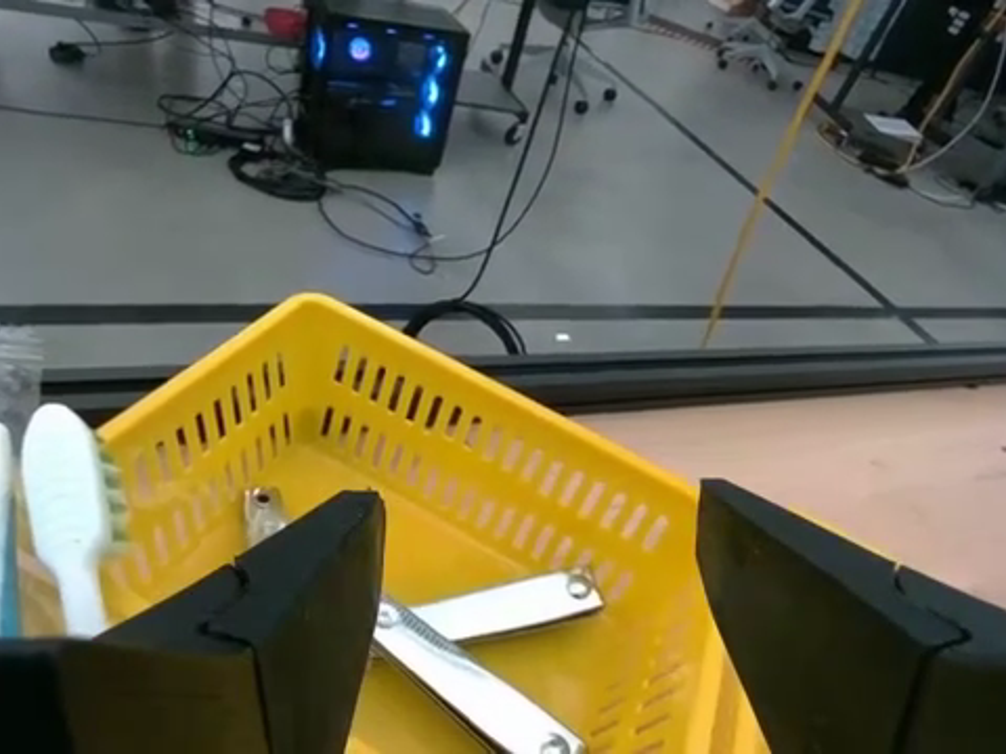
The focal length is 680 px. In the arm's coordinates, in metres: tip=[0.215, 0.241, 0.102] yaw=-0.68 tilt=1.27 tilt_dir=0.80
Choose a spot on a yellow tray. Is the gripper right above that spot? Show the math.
Yellow tray: pixel (323, 409)
Where the gripper would land: below the picture
Gap right in the picture ≈ -0.041 m
Gap up in the picture ≈ 0.103 m
Picture right, in the arm's axes = (cos(yaw), sin(yaw)) = (cos(-0.68), sin(-0.68)) = (0.778, -0.629)
Picture up, in the arm's axes = (-sin(yaw), cos(yaw)) = (0.629, 0.778)
Move = gap right × picture right + gap up × picture up = -0.041 × (0.778, -0.629) + 0.103 × (0.629, 0.778) = (0.033, 0.106) m
New position = tip + move = (0.215, 0.241) + (0.033, 0.106) = (0.248, 0.347) m
Length of the move = √(0.033² + 0.106²) = 0.111 m
Lined up (within 0.02 m)? 0.111 ≥ 0.02, so no
